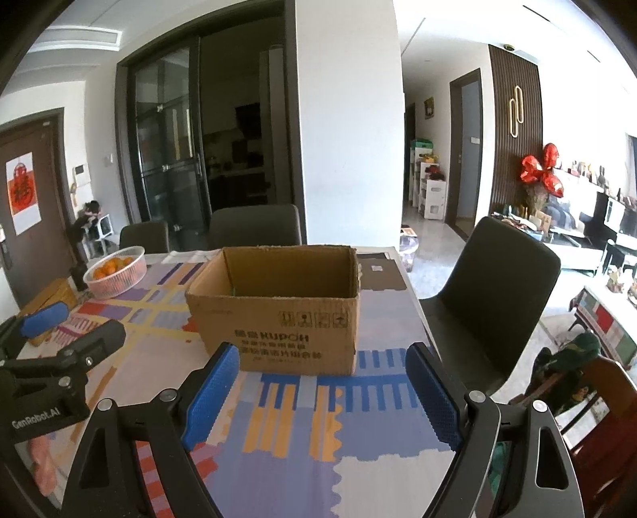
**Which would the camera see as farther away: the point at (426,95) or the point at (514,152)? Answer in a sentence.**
The point at (426,95) is deeper.

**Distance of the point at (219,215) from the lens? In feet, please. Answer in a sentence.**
I'd estimate 3.0 feet.

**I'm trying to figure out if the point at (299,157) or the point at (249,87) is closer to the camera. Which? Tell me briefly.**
The point at (299,157), I think.

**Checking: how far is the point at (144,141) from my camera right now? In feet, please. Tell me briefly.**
Looks like 4.9 feet.

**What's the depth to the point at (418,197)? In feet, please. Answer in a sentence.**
I'd say 12.1 feet.

